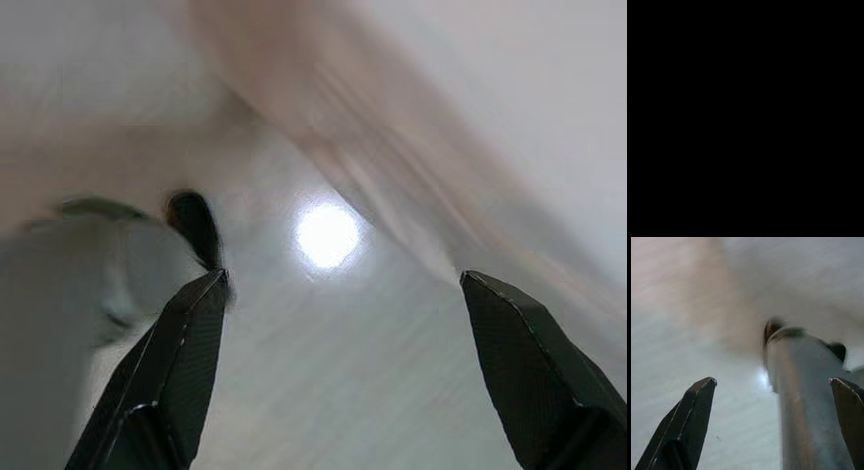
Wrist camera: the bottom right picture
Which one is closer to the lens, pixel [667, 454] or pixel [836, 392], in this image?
Pixel [667, 454]

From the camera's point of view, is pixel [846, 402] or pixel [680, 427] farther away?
Pixel [846, 402]

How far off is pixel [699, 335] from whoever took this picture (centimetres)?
61.6cm

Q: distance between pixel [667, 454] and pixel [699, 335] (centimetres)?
56.8cm

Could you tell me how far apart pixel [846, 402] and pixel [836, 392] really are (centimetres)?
1.2cm

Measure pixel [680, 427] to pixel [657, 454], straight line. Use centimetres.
1.1cm

